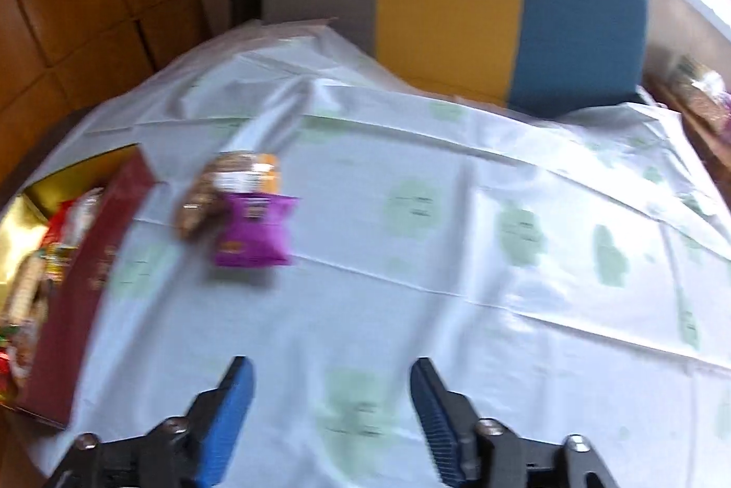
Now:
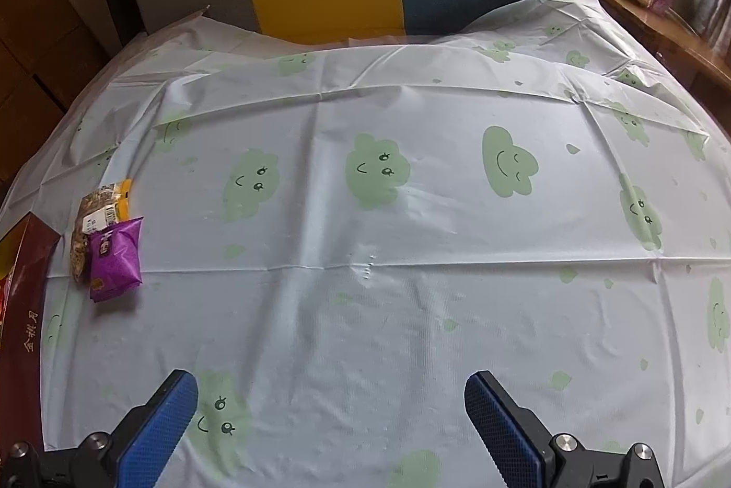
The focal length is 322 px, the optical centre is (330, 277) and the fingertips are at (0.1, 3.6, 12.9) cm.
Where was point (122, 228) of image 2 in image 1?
[276, 200]
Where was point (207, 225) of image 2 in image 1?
[368, 231]
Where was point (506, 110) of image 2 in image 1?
[610, 213]
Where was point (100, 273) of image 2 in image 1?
[244, 237]
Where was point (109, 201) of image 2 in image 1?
[251, 167]
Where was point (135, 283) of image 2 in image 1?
[280, 261]
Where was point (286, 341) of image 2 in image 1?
[440, 359]
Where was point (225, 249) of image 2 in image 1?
[389, 260]
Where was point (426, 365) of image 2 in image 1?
[547, 403]
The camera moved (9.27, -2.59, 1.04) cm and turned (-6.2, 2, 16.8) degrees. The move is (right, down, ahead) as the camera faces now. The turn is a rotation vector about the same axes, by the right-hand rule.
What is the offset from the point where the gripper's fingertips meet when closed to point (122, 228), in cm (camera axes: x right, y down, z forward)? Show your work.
Match in image 1: (276, 200)
Lens distortion: too large to triangulate
Depth by eye ≈ 20.1 cm
Right of the camera ≈ -15.5 cm
Down from the camera ≈ -3.7 cm
From the fingertips = (right, down, depth) - fingertips = (-15.5, -3.7, 20.1) - (0.1, 3.6, 12.9) = (-15.6, -7.3, 7.2) cm
Between the fingers? no
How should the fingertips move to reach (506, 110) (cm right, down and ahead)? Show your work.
Match in image 1: (610, 213)
Lens distortion: too large to triangulate
Depth by eye ≈ 21.1 cm
Right of the camera ≈ 14.6 cm
Down from the camera ≈ -13.9 cm
From the fingertips = (right, down, depth) - fingertips = (14.6, -13.9, 21.1) - (0.1, 3.6, 12.9) = (14.5, -17.5, 8.2) cm
Between the fingers? no
